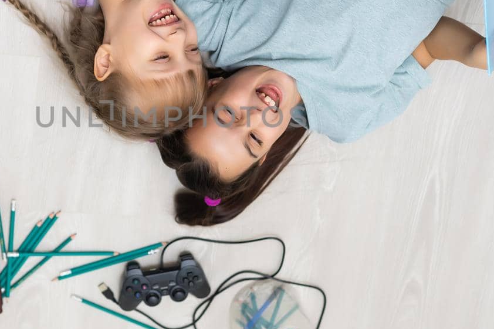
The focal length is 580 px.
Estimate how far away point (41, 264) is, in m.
1.155
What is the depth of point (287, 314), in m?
1.174
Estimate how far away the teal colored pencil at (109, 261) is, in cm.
115.3
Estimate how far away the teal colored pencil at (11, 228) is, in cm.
113.5
